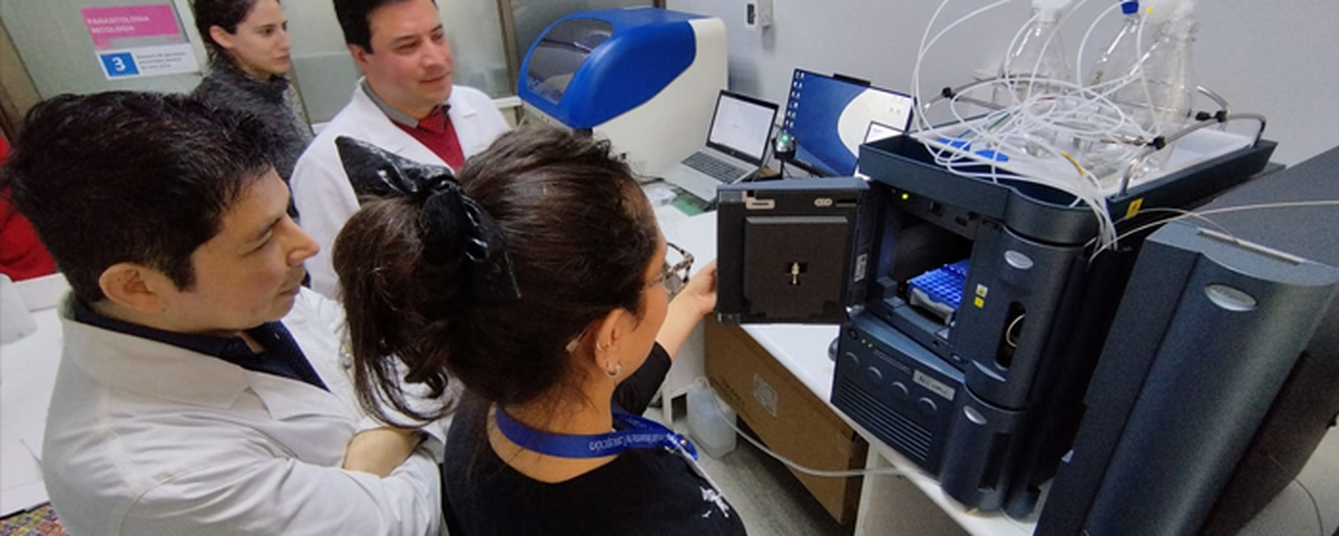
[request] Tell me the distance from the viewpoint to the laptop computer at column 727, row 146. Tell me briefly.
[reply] The laptop computer at column 727, row 146 appears at a camera distance of 173.1 cm.
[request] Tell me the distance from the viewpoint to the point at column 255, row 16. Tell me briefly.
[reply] The point at column 255, row 16 appears at a camera distance of 148.6 cm.
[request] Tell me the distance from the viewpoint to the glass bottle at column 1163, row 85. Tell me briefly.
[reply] The glass bottle at column 1163, row 85 appears at a camera distance of 85.8 cm.
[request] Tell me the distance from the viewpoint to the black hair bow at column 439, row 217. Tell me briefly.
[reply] The black hair bow at column 439, row 217 appears at a camera distance of 59.8 cm.
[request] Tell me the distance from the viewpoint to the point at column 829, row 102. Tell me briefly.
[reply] The point at column 829, row 102 appears at a camera distance of 145.6 cm.
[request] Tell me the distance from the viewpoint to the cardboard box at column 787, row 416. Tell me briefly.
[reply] The cardboard box at column 787, row 416 appears at a camera distance of 142.2 cm.
